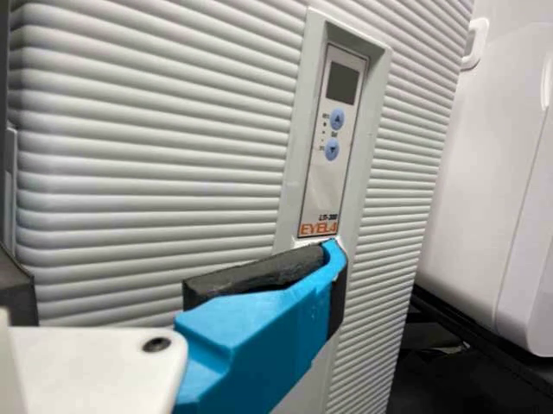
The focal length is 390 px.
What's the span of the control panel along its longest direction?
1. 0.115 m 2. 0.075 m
1
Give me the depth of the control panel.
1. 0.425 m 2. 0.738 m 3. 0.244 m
3
